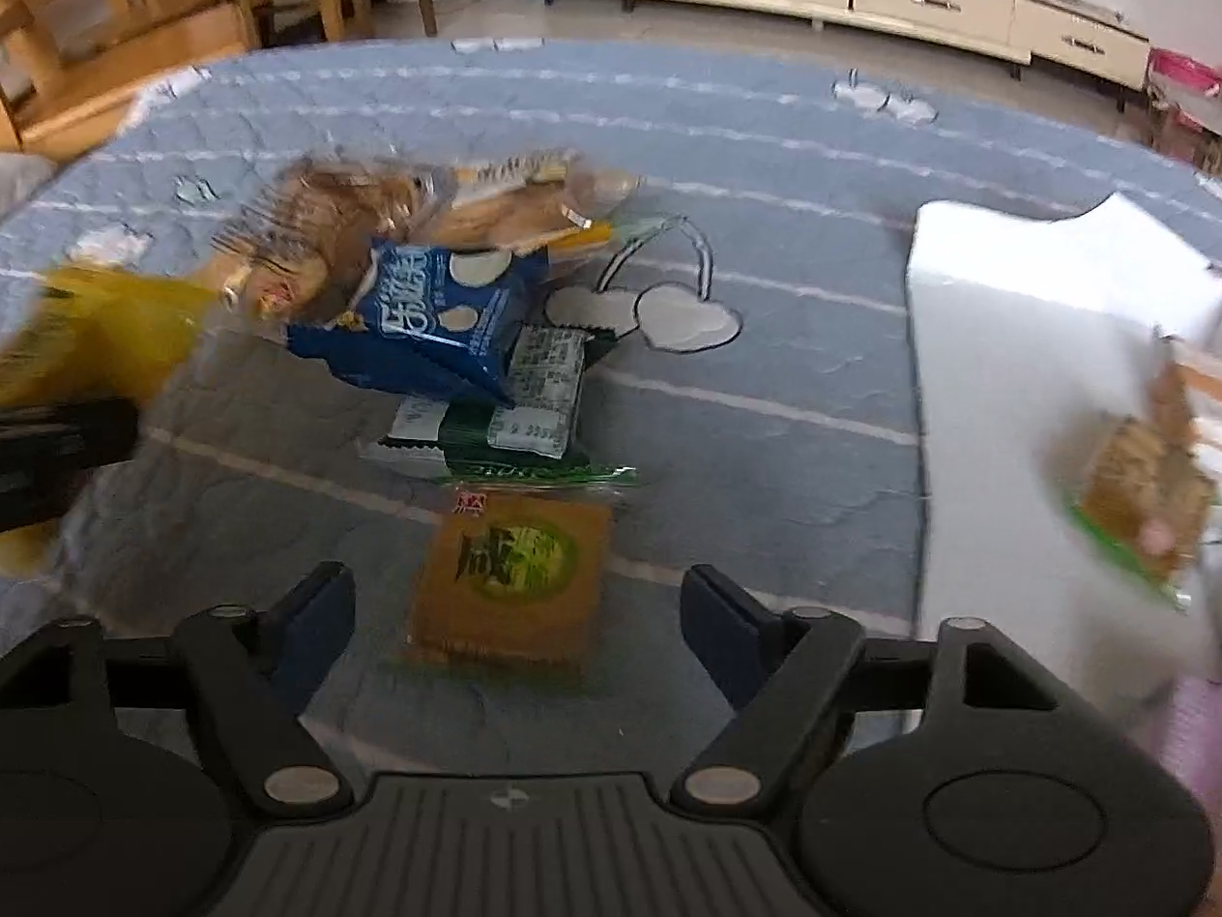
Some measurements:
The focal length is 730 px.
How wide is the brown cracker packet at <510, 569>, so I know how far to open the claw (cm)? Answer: 4.0cm.
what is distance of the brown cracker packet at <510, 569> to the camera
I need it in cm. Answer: 15.9cm.
